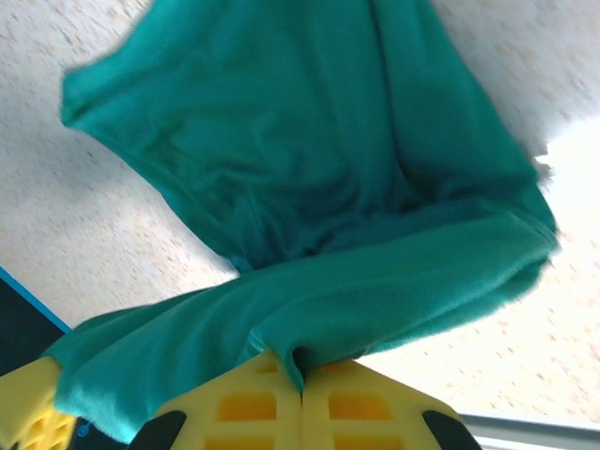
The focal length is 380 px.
less depth (the point at (76, 250) vs the point at (472, 70))	The point at (472, 70).
depth to the point at (488, 395)	27 cm.
the point at (591, 77) z-depth	13 cm.
